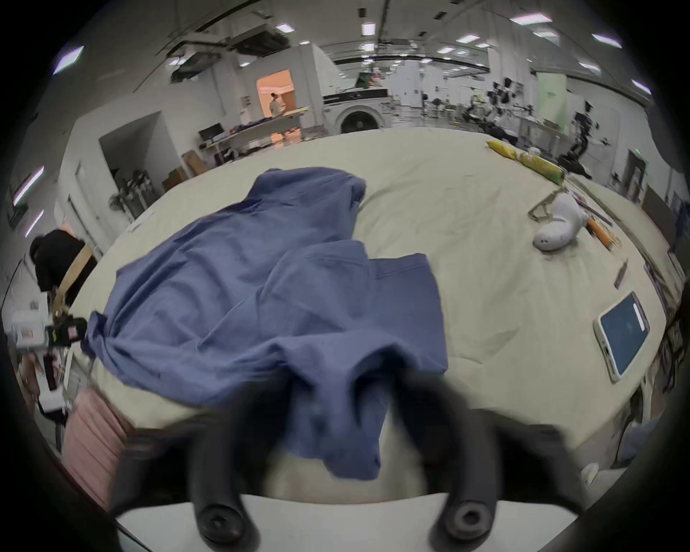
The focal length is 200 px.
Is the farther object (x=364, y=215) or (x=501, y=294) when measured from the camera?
(x=364, y=215)

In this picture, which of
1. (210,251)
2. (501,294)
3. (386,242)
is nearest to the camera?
(501,294)

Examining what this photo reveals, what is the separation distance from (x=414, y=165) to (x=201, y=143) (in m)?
6.365

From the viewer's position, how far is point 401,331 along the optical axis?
17.9 centimetres

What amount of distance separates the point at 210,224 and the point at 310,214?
210mm

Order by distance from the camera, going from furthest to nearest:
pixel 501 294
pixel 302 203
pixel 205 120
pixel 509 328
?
pixel 205 120 > pixel 302 203 > pixel 501 294 > pixel 509 328

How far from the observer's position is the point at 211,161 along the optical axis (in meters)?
4.382

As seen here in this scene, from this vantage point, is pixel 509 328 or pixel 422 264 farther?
pixel 422 264

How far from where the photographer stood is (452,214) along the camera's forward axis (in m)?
0.247

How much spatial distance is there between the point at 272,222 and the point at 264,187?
11.4cm

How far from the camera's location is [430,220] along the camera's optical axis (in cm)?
24.6

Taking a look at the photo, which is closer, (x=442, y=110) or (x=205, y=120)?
(x=205, y=120)

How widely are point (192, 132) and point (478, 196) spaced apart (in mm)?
6505

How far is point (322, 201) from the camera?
11.48 inches

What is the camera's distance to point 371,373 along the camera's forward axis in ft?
0.512

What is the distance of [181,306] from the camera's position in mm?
205

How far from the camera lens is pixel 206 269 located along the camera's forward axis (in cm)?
24.1

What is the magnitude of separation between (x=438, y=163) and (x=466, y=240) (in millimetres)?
279

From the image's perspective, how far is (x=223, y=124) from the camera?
4.307 meters

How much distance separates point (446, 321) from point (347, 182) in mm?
257

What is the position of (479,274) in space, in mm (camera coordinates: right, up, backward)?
(134, 2, -177)

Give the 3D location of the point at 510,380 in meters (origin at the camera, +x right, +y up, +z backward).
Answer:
(0.125, -0.079, -0.109)

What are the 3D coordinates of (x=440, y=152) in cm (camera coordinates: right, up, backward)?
(25.1, 32.8, -44.0)
